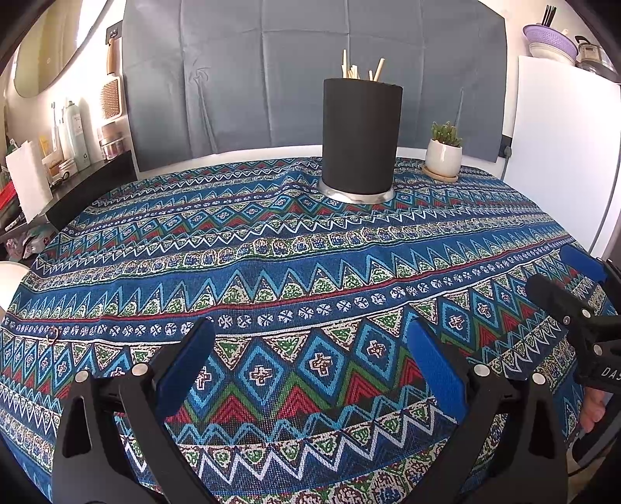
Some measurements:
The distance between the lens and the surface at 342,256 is 22.2 centimeters.
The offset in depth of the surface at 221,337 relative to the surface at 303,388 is 2.5 centimeters.
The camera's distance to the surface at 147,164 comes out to 51.8 centimeters.
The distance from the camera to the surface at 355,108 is 24.4 centimeters.
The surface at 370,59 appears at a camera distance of 43.4 centimeters.
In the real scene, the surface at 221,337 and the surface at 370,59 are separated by 64.4 centimeters, point to point.
